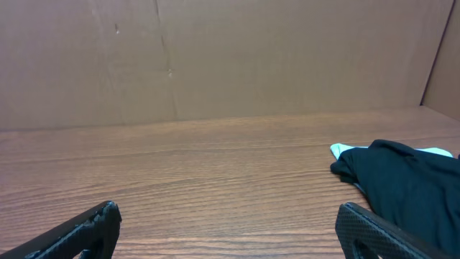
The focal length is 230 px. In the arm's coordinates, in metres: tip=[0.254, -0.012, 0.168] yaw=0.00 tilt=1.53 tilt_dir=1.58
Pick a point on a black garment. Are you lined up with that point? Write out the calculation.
Black garment: at (406, 177)
Where the gripper would land, going straight down: below the image
Offset right in the image: about 0.240 m
Offset up in the image: about 0.191 m
Image right, in the arm's axes = (cos(yaw), sin(yaw)) = (cos(0.00), sin(0.00)) = (1.000, 0.000)
Image up, in the arm's axes = (-sin(yaw), cos(yaw)) = (0.000, 1.000)
Move = offset right * image right + offset up * image up = 0.240 * (1.000, 0.000) + 0.191 * (0.000, 1.000) = (0.240, 0.191) m
New position = tip + move = (0.254, -0.012) + (0.240, 0.191) = (0.494, 0.179) m
Distance to move = sqrt(0.240^2 + 0.191^2) = 0.307 m
Lined up (within 0.02 m)? 0.307 >= 0.02, so no
